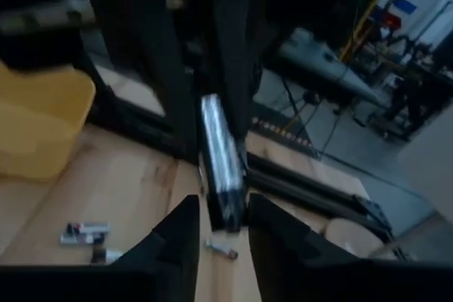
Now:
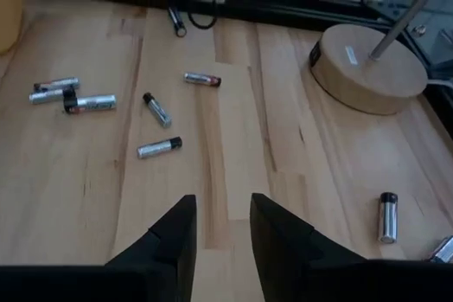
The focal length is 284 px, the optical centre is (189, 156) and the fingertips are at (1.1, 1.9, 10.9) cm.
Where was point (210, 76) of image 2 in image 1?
[229, 250]
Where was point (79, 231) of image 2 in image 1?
out of view
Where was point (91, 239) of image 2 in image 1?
out of view
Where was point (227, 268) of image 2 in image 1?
out of view
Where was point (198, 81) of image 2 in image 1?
[218, 252]
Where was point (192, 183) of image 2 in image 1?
out of view
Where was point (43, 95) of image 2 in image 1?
[74, 240]
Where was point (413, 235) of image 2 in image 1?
out of view
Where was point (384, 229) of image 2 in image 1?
out of view
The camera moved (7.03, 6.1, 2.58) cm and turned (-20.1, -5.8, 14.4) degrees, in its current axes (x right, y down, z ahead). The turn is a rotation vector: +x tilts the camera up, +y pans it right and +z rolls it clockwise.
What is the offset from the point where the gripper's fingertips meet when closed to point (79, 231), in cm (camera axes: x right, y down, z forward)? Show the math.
Match in image 1: out of view, so can't triangulate
Depth ≈ 22.0 cm
Right of the camera = (x − centre x) × depth ÷ focal length = (79 − 189) × 22.0 ÷ 284 = -8.5 cm
Down from the camera = (y − centre y) × depth ÷ focal length = (231 − 156) × 22.0 ÷ 284 = 5.8 cm
Offset = (right, down, depth) − fingertips = (-8.5, 5.8, 22.0) − (1.1, 1.9, 10.9) = (-9.6, 3.9, 11.1) cm
Between the fingers? no
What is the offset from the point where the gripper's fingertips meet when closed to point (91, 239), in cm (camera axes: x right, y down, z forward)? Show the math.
Match in image 1: out of view, so can't triangulate
Depth ≈ 21.8 cm
Right of the camera = (x − centre x) × depth ÷ focal length = (91 − 189) × 21.8 ÷ 284 = -7.5 cm
Down from the camera = (y − centre y) × depth ÷ focal length = (239 − 156) × 21.8 ÷ 284 = 6.4 cm
Offset = (right, down, depth) − fingertips = (-7.5, 6.4, 21.8) − (1.1, 1.9, 10.9) = (-8.6, 4.5, 10.9) cm
Between the fingers? no
